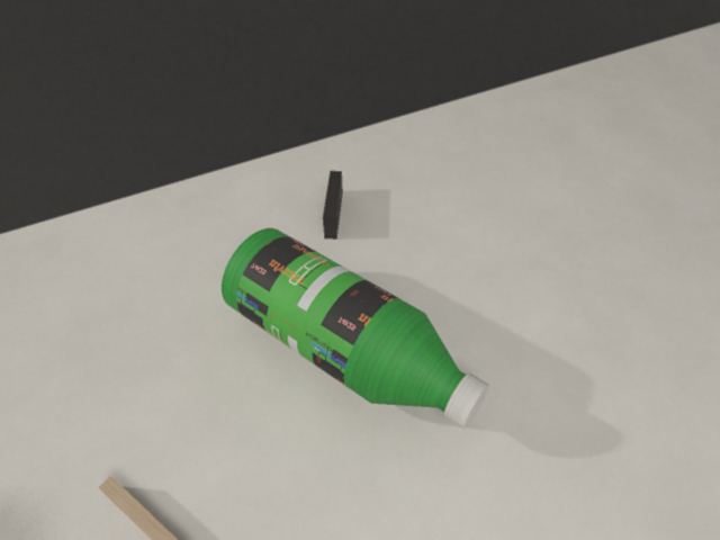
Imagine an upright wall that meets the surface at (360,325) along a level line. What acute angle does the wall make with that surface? about 68°
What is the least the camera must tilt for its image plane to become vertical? about 48°
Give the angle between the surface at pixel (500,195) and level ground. about 0°
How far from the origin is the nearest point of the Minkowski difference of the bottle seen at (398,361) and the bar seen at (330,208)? about 0.046 metres
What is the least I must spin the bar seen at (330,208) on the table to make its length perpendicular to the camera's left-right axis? about 4°
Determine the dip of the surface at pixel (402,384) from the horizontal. about 63°
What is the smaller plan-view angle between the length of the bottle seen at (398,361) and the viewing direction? about 52°
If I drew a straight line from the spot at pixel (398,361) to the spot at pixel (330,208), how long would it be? about 0.180 metres
